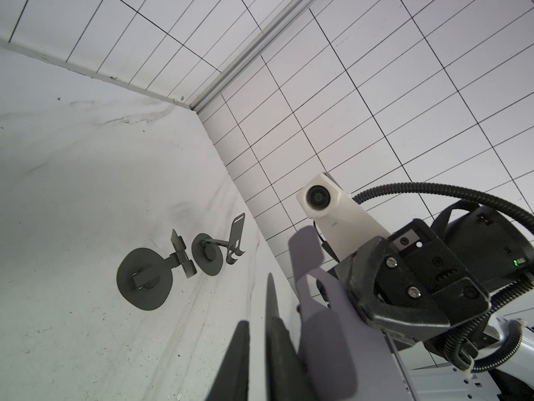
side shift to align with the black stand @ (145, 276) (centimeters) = left by 14.4
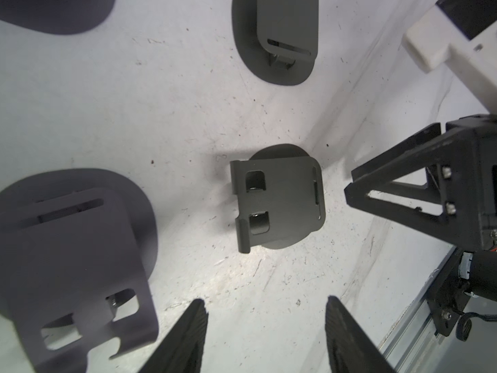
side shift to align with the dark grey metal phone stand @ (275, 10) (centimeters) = right by 1.4
